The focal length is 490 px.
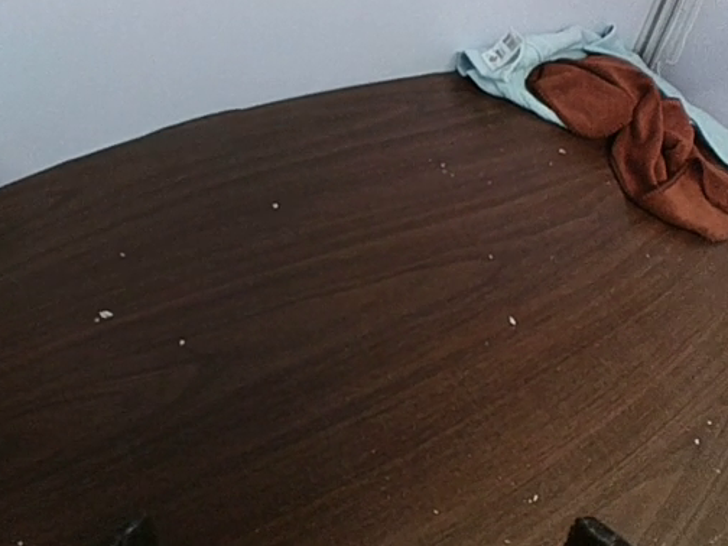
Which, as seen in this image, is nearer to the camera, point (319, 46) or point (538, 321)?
point (538, 321)

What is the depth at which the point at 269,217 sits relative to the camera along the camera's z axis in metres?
0.330

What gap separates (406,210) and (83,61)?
0.275 m

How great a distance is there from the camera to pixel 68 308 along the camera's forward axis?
264mm

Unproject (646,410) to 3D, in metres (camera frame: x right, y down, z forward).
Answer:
(0.179, 0.085, 0.263)

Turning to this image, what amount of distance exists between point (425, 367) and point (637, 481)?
0.145m

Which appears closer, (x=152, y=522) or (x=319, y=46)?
(x=152, y=522)

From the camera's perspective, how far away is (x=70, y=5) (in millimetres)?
271

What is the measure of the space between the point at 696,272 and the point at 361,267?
29.2cm

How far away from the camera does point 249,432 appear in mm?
232

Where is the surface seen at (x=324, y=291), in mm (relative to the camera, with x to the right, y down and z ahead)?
(-24, 11, 295)

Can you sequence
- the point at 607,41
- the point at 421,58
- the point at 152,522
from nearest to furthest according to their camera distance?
1. the point at 152,522
2. the point at 421,58
3. the point at 607,41

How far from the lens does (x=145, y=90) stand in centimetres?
35.4

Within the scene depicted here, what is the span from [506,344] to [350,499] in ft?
0.436

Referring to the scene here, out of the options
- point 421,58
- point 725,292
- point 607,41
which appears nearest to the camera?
point 725,292

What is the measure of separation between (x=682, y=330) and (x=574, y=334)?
0.339 feet

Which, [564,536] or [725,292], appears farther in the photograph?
[725,292]

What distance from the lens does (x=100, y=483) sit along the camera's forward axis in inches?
7.96

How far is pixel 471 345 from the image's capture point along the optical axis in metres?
0.281

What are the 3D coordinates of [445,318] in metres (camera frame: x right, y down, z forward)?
(0.050, 0.027, 0.292)

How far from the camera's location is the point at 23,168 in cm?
33.2

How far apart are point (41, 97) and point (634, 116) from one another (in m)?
0.546

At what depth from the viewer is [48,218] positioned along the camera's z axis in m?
0.309
